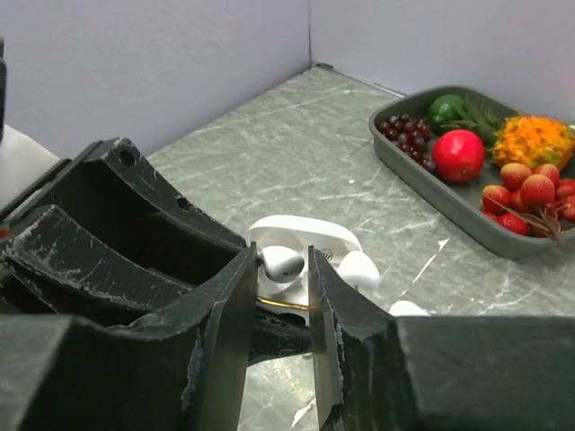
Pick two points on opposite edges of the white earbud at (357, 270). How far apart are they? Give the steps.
Physical size ≈ 1.8 cm
Opposite edges: (344, 257), (375, 287)
Size in pixels = √((375 − 344)² + (287 − 257)²) = 43 px
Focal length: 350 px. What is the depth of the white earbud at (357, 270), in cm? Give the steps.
Depth = focal length × physical size ÷ size in pixels = 350 × 1.8 ÷ 43 = 14.7 cm
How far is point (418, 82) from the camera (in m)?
0.76
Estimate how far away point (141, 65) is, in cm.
60.7
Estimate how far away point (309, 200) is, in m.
0.57
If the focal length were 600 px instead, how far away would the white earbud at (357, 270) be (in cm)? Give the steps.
Depth = focal length × physical size ÷ size in pixels = 600 × 1.8 ÷ 43 = 25.1 cm
